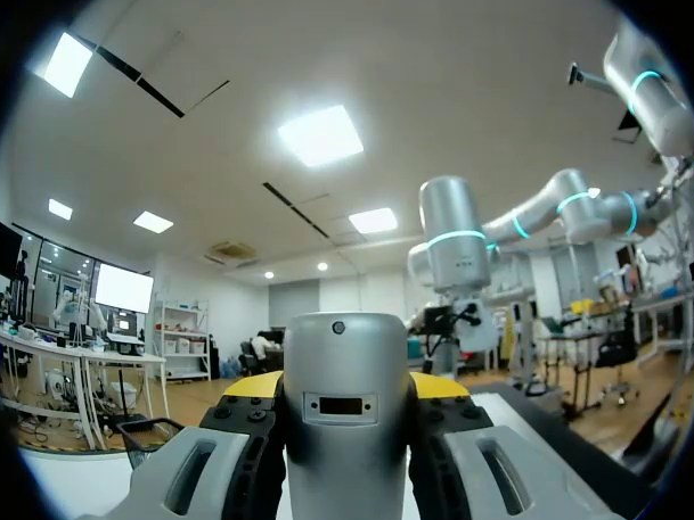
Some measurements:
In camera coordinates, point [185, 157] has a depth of 1.91 meters.
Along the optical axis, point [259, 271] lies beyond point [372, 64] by 3.81 meters.
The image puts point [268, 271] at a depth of 5.17 meters.
